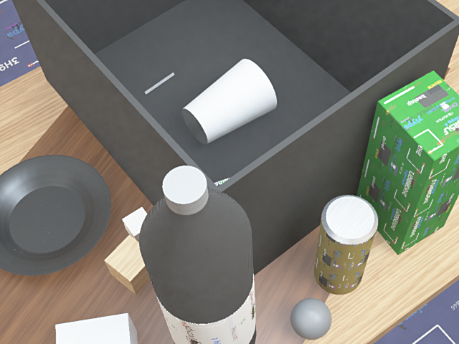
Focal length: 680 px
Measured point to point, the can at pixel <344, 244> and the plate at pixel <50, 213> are 14.4 inches apart.
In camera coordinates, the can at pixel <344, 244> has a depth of 24.8 inches.
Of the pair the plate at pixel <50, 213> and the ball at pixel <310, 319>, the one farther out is the plate.
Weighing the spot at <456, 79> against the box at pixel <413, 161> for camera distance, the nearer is the box at pixel <413, 161>.
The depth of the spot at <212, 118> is 31.4 inches.
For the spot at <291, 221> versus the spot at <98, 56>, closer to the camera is the spot at <291, 221>.
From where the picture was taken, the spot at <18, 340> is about 28.8 inches away.
